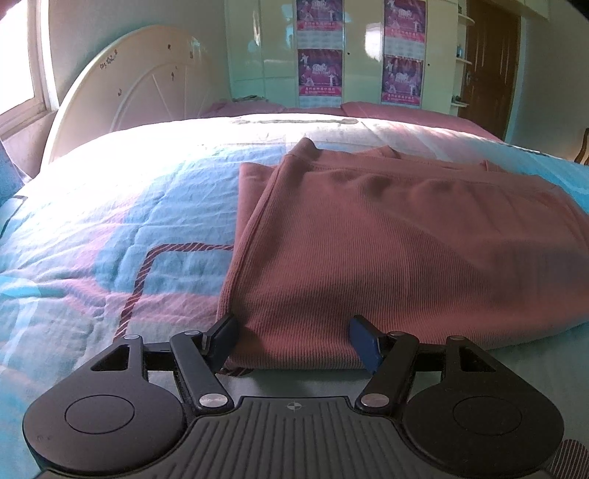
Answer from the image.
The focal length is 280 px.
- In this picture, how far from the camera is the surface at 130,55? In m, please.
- about 0.708 m
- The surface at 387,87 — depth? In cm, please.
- about 210.3 cm
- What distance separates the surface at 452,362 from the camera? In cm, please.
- about 7.3 cm
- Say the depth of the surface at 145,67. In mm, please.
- about 825 mm
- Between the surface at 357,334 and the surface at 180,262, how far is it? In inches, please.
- about 6.0 in
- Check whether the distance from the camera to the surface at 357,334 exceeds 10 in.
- no
